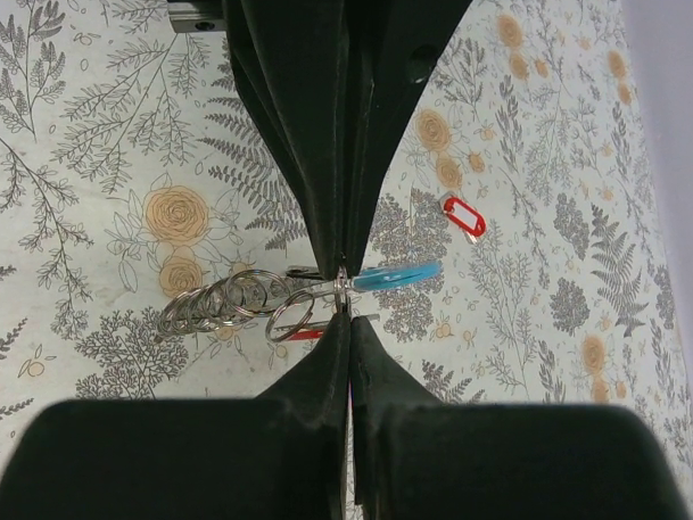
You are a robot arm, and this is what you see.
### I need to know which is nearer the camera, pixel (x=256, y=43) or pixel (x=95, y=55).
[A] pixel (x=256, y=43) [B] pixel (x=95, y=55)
A

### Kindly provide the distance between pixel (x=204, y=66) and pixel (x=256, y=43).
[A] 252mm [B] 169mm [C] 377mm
A

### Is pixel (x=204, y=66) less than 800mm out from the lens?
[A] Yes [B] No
A

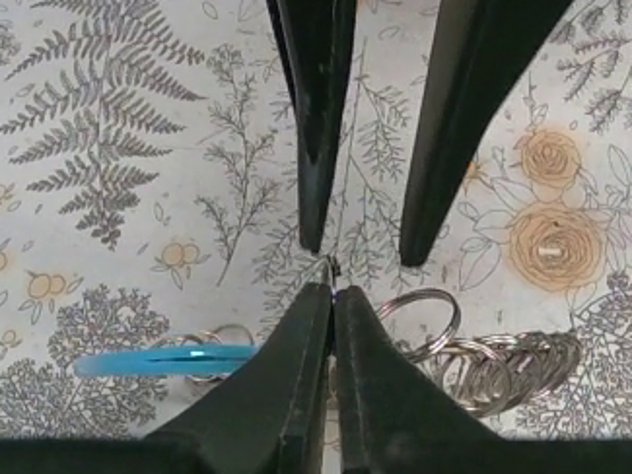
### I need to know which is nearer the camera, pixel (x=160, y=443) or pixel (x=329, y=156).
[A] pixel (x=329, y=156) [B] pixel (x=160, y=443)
B

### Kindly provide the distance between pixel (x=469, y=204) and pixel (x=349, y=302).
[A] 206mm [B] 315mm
A

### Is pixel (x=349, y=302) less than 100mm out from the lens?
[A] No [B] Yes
A

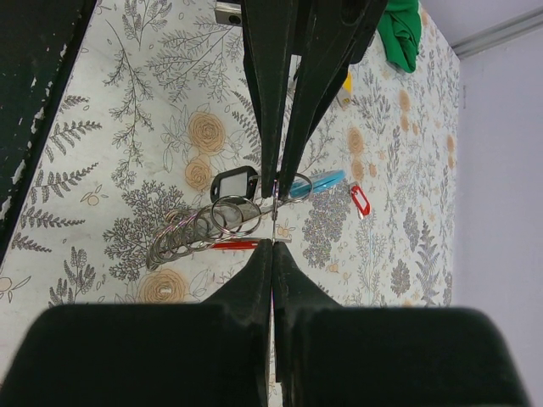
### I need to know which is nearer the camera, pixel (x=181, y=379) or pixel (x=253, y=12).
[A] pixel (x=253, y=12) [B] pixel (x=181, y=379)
B

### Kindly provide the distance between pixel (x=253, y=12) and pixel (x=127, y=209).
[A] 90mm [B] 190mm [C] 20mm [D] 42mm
B

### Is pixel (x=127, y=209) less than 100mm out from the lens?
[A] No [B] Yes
A

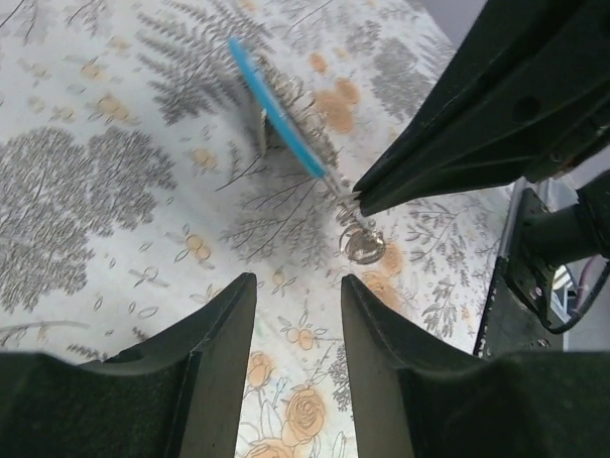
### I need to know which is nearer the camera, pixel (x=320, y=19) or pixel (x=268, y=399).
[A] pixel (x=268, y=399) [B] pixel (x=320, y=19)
A

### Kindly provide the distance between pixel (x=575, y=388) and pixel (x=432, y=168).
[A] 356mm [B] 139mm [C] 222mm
B

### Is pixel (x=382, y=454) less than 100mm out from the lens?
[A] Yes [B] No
A

